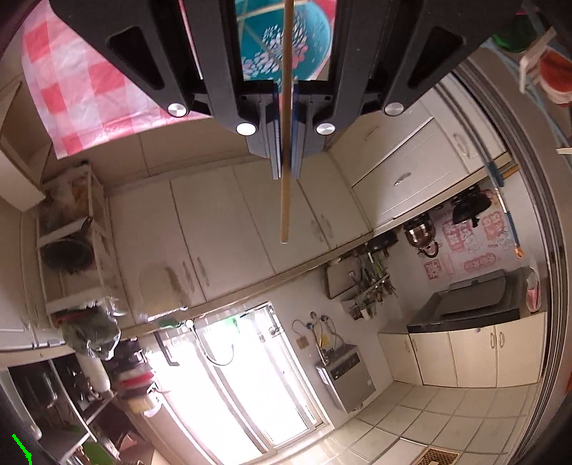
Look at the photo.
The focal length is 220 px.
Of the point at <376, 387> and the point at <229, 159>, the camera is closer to the point at <229, 159>.
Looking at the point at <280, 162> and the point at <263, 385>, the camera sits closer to the point at <280, 162>.
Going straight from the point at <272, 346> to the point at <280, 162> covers 6 feet.
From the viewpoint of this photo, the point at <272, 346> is 5 feet away.
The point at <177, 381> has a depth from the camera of 4 feet.
